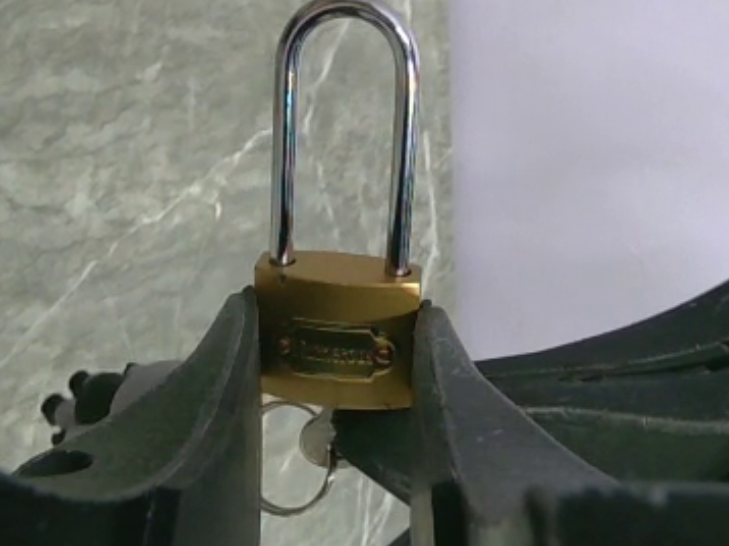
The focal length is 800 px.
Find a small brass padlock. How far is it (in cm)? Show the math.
Position in the image: (339, 312)
Endpoints: (273, 200), (410, 200)
Apparent size = 410 - 273 = 137 px
Real size: about 2.5 cm
Distance = focal length * real size / apparent size = 800 * 2.5 / 137 = 14.6 cm
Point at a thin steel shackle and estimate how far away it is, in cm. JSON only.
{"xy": [343, 3], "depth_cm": 13.6}
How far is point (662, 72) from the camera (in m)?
0.60
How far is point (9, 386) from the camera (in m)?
0.35
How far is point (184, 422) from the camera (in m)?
0.09
